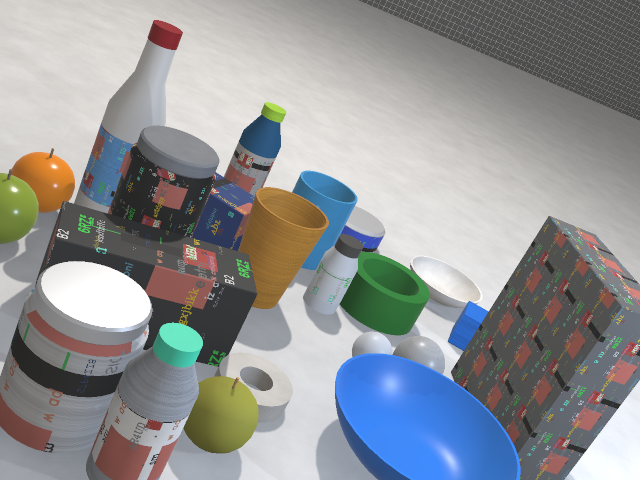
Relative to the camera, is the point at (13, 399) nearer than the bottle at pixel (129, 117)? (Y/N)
Y.
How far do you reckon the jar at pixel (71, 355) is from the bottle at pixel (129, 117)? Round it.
Around 33 cm.
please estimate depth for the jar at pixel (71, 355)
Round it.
Around 50 cm.
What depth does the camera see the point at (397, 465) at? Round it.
Around 69 cm.
